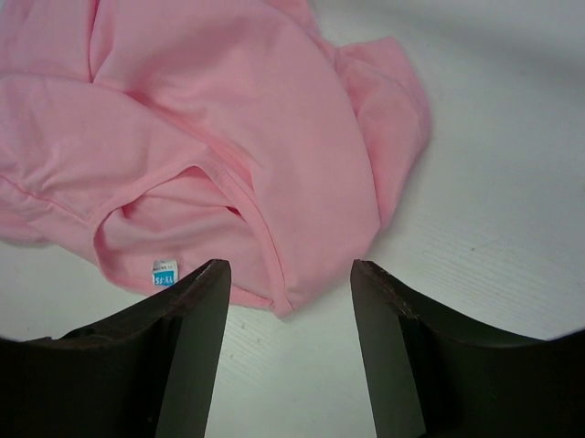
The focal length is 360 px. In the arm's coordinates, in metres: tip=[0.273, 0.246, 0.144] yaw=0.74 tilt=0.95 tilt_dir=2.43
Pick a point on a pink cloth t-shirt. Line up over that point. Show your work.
Pink cloth t-shirt: pixel (187, 131)
Going straight down, the gripper lands at: (318, 259)
Error right in the image ≈ -0.111 m
Error up in the image ≈ 0.107 m
Image right, in the arm's axes = (cos(yaw), sin(yaw)) = (cos(0.74), sin(0.74)) = (0.738, 0.674)
Image up, in the arm's axes = (-sin(yaw), cos(yaw)) = (-0.674, 0.738)
Move = error right × image right + error up × image up = -0.111 × (0.738, 0.674) + 0.107 × (-0.674, 0.738) = (-0.154, 0.004) m
Target = tip + move = (0.273, 0.246) + (-0.154, 0.004) = (0.119, 0.250) m
Length of the move = √((-0.154)² + 0.004²) = 0.154 m
Lined up before moving (within 0.02 m)? 0.154 ≥ 0.02, so no
